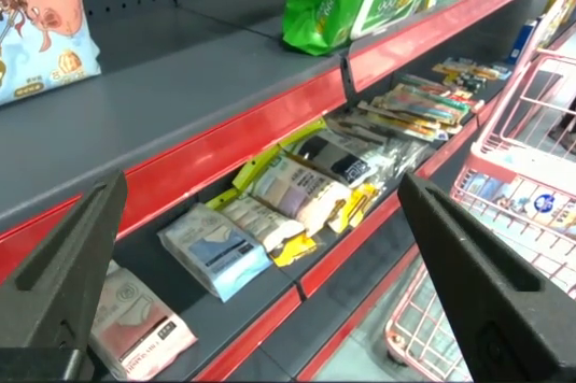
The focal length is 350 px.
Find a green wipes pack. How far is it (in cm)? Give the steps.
Position in the image: (319, 19)
Edges: (283, 27), (351, 27)
Apparent size = 351 - 283 = 68 px
True size ~ 7.2 cm
Distance from the camera = focal length * true size / apparent size = 350 * 7.2 / 68 = 37.1 cm
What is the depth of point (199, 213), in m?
0.765
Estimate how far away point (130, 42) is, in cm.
43.7
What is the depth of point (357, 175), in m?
0.743
